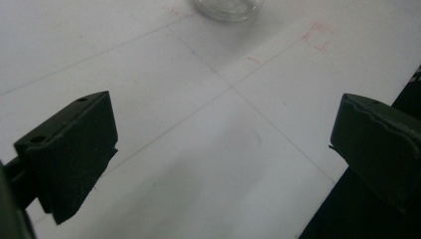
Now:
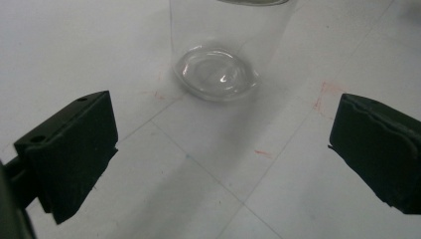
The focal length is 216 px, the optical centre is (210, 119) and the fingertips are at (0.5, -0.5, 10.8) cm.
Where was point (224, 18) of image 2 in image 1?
out of view
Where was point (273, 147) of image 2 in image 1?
[262, 57]
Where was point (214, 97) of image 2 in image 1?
[220, 17]
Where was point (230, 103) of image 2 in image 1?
[233, 23]
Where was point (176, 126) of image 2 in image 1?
[186, 33]
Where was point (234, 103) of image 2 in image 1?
[236, 23]
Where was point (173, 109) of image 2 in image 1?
[185, 22]
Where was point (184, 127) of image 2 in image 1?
[192, 34]
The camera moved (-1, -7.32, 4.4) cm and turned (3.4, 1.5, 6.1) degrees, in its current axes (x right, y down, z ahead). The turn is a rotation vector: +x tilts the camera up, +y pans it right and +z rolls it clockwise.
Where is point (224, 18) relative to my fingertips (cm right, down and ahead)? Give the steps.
In image 1: out of view, so can't triangulate
Depth ≈ 19.9 cm
Right of the camera = (x - centre x) × depth / focal length = (224 - 210) × 19.9 / 216 = 1.3 cm
Down from the camera = (y - centre y) × depth / focal length = (18 - 119) × 19.9 / 216 = -9.3 cm
From the fingertips = (right, down, depth) - fingertips = (1.3, -9.3, 19.9) - (0.5, -0.5, 10.8) = (0.8, -8.8, 9.1) cm
Between the fingers? no
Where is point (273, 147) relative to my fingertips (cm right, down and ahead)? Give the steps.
In image 1: (262, 57)
Lens distortion: small
Without the rotation = (262, 57) rotated by (-3.4, -1.5, -6.1) degrees = (249, 66)
Disparity in y = 66 - 147 = -81 px
Pixels from centre = 66 - 119 = -53 px
Depth = (focal length × move down - pixels from centre × move ahead) / disparity = (216 × (-7.32) - (-53) × 4.4) / (-81) = (-1581.12 - (-233.2)) / (-81) = -1347.92 / (-81) = 16.6 cm
Right of the camera = (x - centre x) × depth / focal length = (273 - 210) × 16.6 / 216 = 4.8 cm
Down from the camera = (y - centre y) × depth / focal length = (147 - 119) × 16.6 / 216 = 2.2 cm
From the fingertips = (right, down, depth) - fingertips = (4.8, 2.2, 16.6) - (0.5, -0.5, 10.8) = (4.3, 2.7, 5.8) cm
Between the fingers? no
